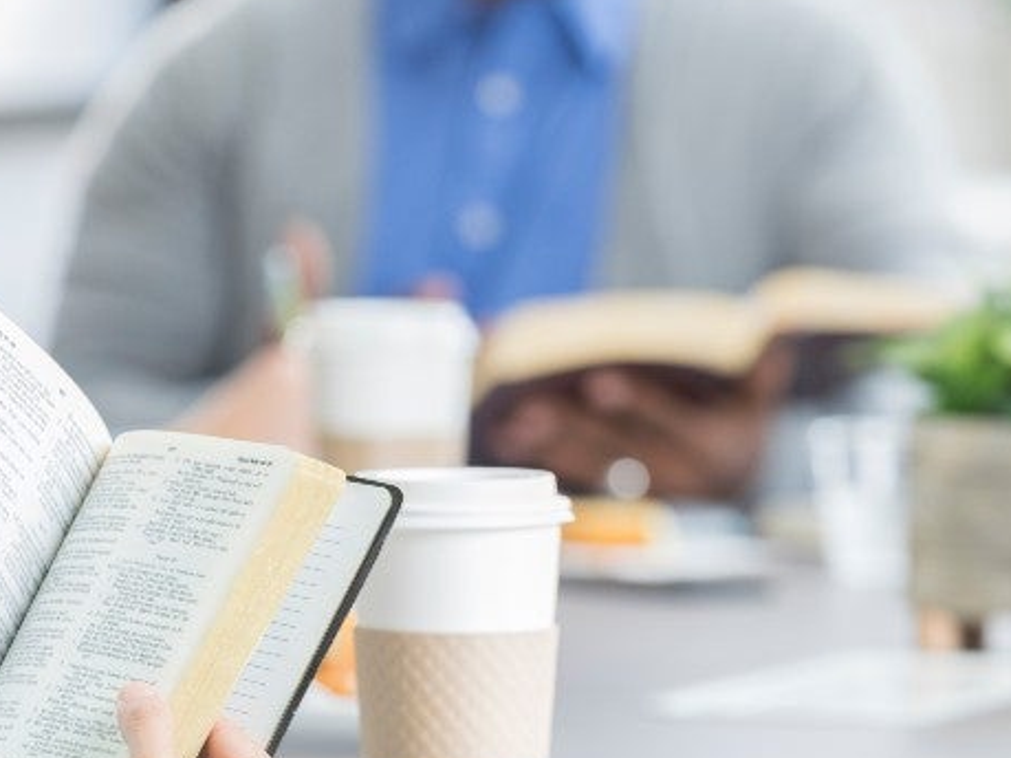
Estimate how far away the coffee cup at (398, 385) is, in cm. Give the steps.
Opposite edges: (296, 337), (479, 337)
Actual size ≈ 9.8 cm
Size in pixels = 479 − 296 = 183 px
Focal length ≈ 5800 px
Depth = focal length × actual size / size in pixels = 5800 × 9.8 / 183 = 310.6 cm
